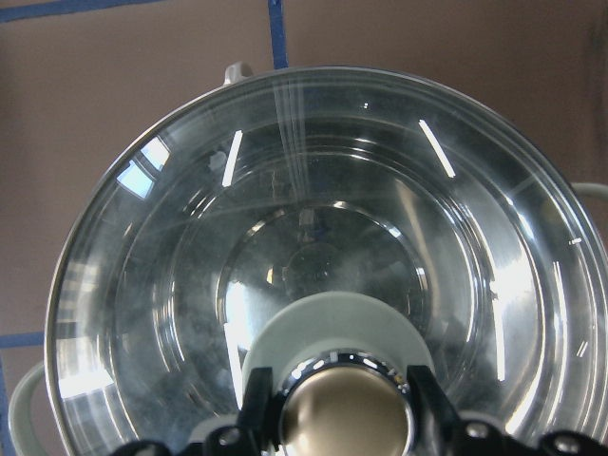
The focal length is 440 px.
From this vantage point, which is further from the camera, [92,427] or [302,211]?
[302,211]

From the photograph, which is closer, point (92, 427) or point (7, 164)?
point (92, 427)

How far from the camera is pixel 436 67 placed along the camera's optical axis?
1.016ft

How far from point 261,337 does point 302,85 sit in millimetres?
110

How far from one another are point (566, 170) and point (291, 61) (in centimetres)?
21.1

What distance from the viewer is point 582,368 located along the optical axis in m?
0.19

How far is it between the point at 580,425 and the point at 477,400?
59 millimetres

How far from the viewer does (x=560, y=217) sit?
18.4cm

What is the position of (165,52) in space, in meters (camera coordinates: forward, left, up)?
(0.312, 0.102, 0.123)

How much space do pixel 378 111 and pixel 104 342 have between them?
0.17 meters

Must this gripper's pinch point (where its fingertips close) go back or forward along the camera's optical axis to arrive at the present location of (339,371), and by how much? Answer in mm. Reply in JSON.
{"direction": "back", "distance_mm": 26}

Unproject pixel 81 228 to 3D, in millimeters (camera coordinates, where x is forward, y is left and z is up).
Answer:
(184, 96, -1)

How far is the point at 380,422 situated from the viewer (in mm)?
130

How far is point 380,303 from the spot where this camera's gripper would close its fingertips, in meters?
0.04

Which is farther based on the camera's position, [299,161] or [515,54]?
[515,54]

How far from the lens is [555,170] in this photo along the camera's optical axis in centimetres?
17.8

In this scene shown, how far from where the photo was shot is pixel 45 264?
1.060ft

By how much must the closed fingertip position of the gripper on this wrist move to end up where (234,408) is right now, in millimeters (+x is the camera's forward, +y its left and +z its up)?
(90, 54, -45)

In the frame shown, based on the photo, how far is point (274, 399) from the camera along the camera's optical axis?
0.14m

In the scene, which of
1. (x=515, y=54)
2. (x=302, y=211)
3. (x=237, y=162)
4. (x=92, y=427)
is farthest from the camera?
(x=515, y=54)

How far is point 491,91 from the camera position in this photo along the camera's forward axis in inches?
12.21

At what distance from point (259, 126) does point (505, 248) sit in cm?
13.7

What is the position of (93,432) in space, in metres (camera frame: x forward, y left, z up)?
(0.191, 0.095, -0.091)

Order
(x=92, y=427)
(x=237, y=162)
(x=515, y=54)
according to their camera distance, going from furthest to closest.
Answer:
(x=515, y=54), (x=237, y=162), (x=92, y=427)

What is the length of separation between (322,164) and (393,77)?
0.08 metres

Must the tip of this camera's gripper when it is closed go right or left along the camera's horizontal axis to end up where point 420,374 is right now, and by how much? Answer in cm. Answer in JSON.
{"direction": "right", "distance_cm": 2.5}

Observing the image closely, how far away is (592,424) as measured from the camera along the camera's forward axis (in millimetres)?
183
